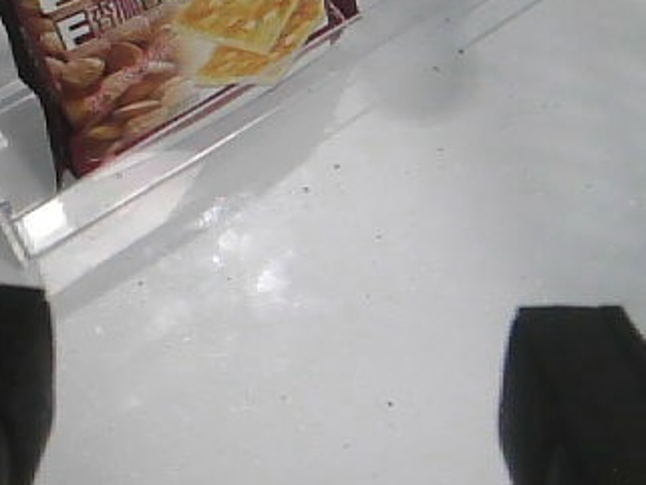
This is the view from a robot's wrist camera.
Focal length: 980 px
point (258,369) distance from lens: 36.7cm
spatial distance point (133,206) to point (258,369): 8.6cm
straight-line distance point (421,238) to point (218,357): 9.3cm
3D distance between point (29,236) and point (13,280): 1.9cm
